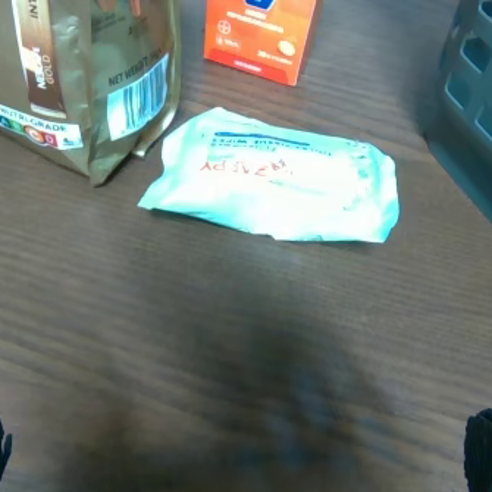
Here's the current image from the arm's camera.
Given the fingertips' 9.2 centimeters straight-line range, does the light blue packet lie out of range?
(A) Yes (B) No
A
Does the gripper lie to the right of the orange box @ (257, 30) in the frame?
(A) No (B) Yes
A
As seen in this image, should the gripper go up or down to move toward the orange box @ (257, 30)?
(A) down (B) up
B
